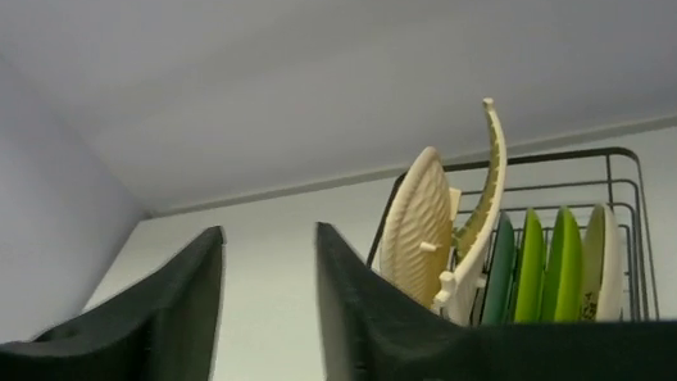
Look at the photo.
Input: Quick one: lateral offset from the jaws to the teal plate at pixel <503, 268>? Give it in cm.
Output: 16.4cm right to line up with the teal plate at pixel <503, 268>.
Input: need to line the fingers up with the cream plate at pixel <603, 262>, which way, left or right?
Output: Looks like right.
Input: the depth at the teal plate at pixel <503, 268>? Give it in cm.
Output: I'd estimate 37.0cm.
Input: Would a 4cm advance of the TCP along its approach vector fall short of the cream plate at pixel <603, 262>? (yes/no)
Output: Yes
